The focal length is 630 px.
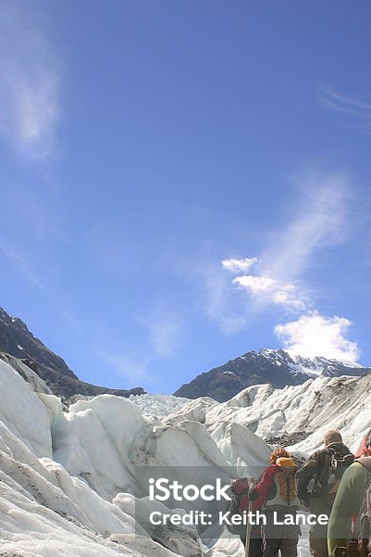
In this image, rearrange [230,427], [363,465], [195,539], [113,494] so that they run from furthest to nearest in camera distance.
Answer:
[230,427], [113,494], [195,539], [363,465]

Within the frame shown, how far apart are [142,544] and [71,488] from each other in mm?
2457

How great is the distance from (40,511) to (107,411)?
18741 millimetres

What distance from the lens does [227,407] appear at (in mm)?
47649

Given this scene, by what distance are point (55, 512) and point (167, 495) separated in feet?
56.1

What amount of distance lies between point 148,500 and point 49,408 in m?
5.37

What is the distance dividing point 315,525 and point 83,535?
11.1 feet

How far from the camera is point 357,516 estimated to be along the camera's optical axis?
426 cm

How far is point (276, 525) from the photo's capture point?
8693 mm

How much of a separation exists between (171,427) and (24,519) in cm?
1939

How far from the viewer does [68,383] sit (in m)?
72.0

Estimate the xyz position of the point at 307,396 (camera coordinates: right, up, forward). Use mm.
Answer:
(8396, -8141, 42471)

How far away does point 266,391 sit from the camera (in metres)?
53.8

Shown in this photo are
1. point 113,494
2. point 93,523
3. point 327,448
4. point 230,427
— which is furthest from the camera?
point 230,427

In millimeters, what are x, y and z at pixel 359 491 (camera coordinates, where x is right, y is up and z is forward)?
(1251, -1534, 4365)

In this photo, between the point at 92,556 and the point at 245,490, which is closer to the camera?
the point at 92,556

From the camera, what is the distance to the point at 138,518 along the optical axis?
16.1m

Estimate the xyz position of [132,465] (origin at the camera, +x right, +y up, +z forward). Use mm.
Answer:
(-1960, -6971, 22834)

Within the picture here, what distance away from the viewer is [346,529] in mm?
4193

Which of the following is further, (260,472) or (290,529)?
(260,472)

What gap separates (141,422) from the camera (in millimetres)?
25241

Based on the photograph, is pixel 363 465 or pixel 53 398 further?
pixel 53 398

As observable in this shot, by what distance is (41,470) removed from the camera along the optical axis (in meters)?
9.88
